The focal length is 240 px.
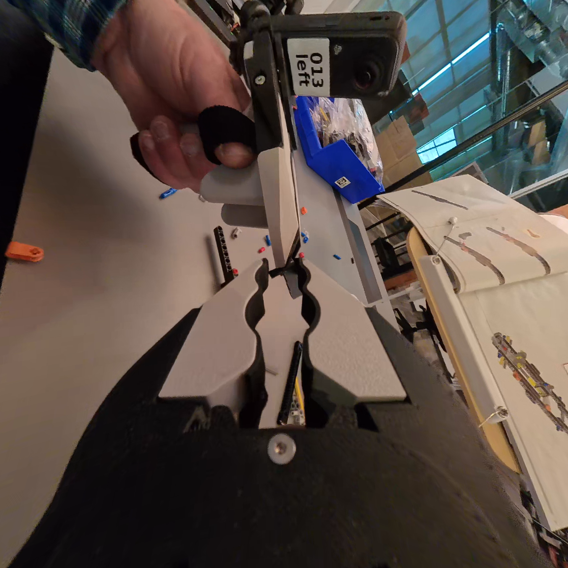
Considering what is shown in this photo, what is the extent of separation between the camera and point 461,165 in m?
4.44

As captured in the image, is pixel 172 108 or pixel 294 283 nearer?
pixel 294 283

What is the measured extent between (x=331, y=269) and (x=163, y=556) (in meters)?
0.47

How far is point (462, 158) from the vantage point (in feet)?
14.61

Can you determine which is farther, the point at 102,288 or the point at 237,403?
the point at 102,288

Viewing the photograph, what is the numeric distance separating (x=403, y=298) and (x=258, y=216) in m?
3.95

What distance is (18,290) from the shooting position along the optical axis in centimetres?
14.5

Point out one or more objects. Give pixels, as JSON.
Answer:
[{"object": "grey connector", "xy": [292, 281]}]

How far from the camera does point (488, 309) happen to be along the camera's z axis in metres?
0.31

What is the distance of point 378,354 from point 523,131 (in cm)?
593.5

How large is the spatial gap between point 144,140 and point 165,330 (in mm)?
144

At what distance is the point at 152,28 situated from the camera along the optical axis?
141mm

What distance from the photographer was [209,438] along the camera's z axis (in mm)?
51

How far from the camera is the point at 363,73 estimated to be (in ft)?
0.56

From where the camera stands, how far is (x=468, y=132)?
444.0cm

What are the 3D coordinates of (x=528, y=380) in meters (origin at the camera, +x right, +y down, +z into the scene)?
(0.296, 0.117, 0.289)

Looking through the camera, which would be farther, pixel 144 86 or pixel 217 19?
pixel 217 19

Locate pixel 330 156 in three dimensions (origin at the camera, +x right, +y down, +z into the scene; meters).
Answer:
(0.113, -0.308, 0.576)
